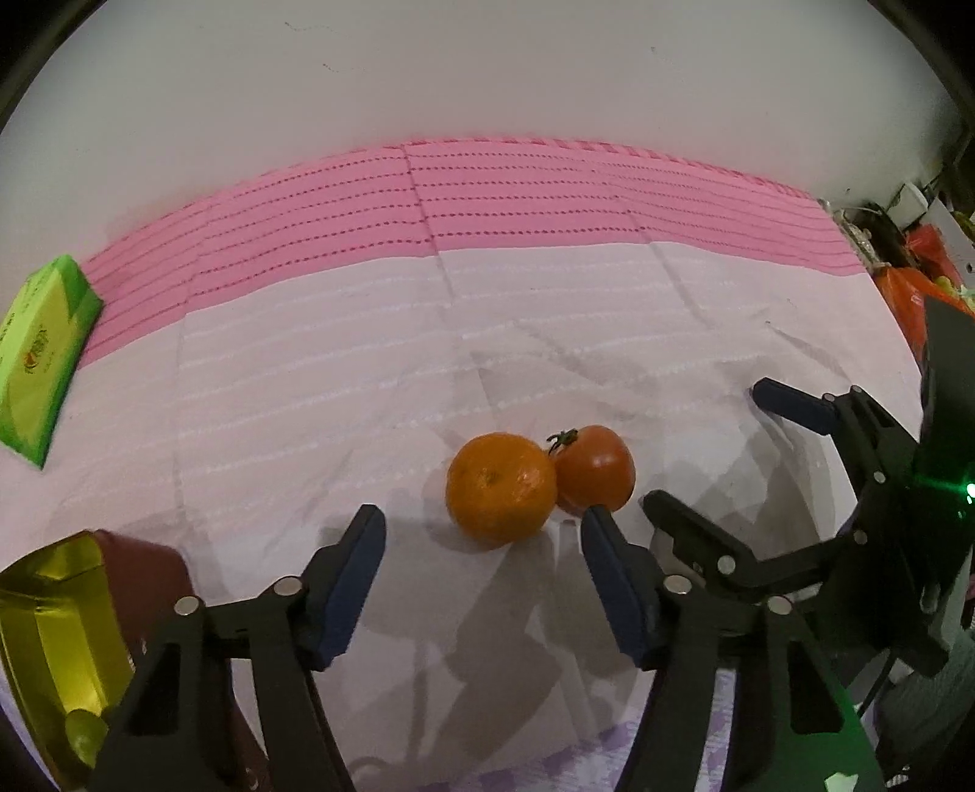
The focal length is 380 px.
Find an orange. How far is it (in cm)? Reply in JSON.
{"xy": [503, 490], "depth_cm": 12.0}
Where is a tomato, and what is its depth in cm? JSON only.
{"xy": [594, 460], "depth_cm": 13.0}
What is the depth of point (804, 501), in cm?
16.2
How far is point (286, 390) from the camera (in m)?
0.154
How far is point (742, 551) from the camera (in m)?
0.105
